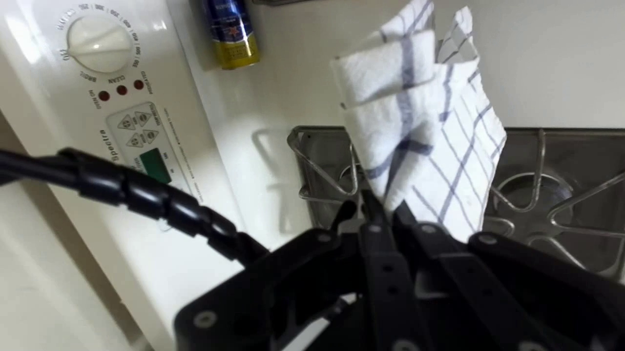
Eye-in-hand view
(1) depth of the back panel at (205, 161)
Tell me briefly.
Solution: The back panel at (205, 161) appears at a camera distance of 457 mm.
(2) How far from the camera would you say the point at (405, 316) is? Tell me briefly.
Solution: Along the camera's viewing axis, the point at (405, 316) is 77 mm out.
(3) How far off is the point at (22, 65) from whoever took this picture? Tell me briefly.
Solution: Seen from the camera, the point at (22, 65) lies at a depth of 294 mm.
